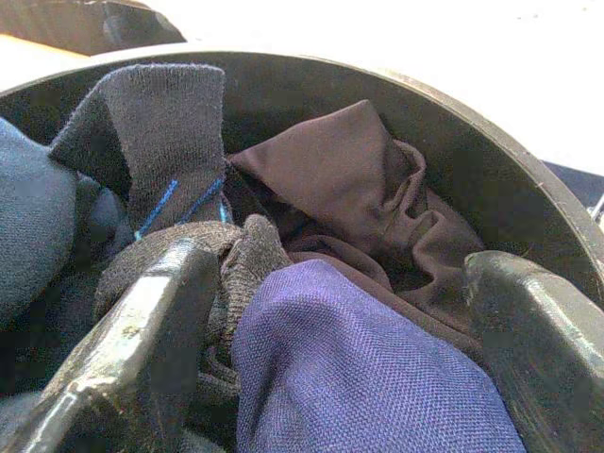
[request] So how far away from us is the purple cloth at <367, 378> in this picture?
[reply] About 3.0 inches
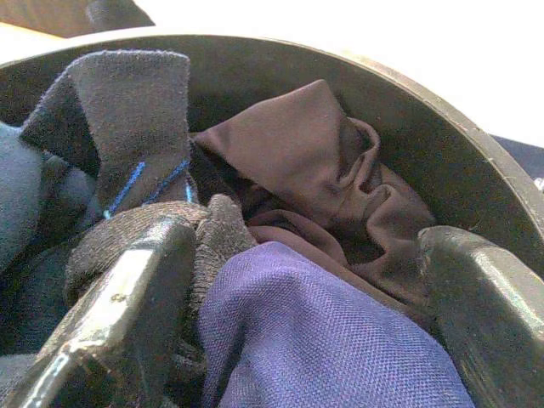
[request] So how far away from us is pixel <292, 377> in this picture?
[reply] About 2.9 inches
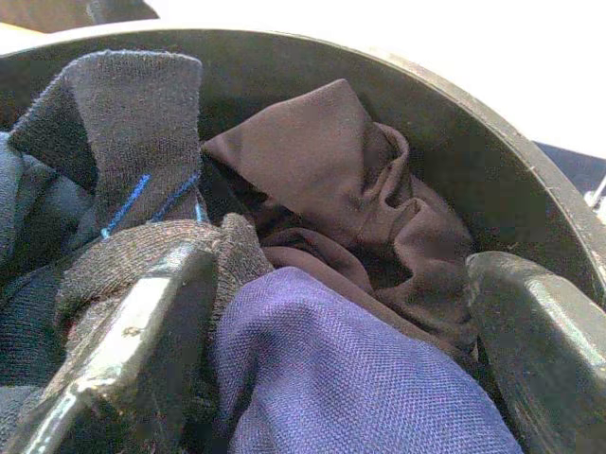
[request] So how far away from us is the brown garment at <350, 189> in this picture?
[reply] About 6.4 inches
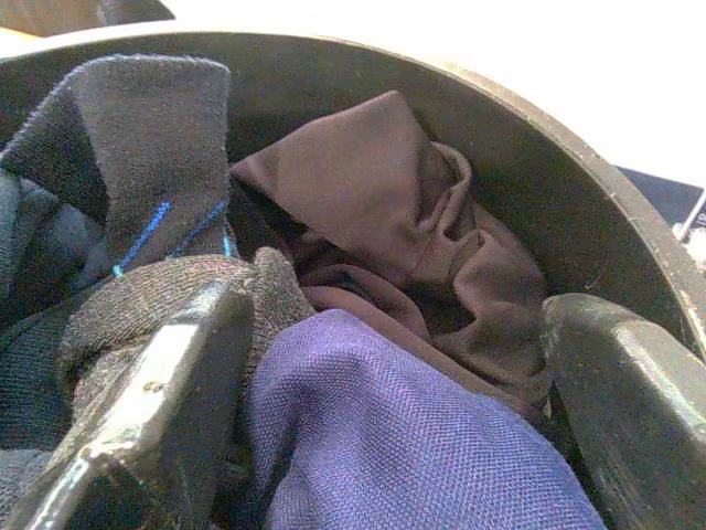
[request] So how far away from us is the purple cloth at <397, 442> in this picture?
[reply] About 2.9 inches
